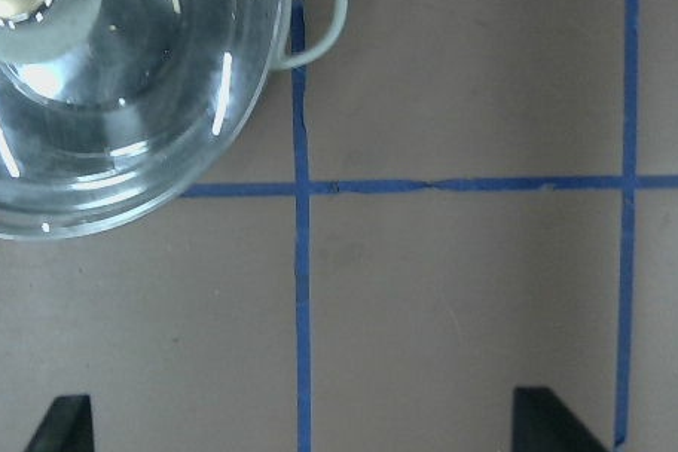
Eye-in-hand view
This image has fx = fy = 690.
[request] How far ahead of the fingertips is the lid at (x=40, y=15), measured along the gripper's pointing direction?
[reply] 0.148 m more.
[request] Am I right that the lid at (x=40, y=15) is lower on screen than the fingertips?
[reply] No.
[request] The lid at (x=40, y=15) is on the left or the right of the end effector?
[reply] Hmm, left.
